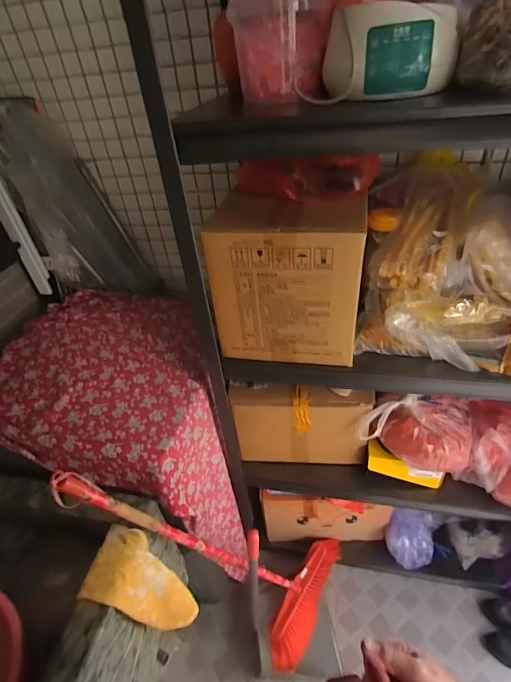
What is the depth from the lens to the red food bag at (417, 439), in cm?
88.9
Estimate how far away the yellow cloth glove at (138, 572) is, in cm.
68.4
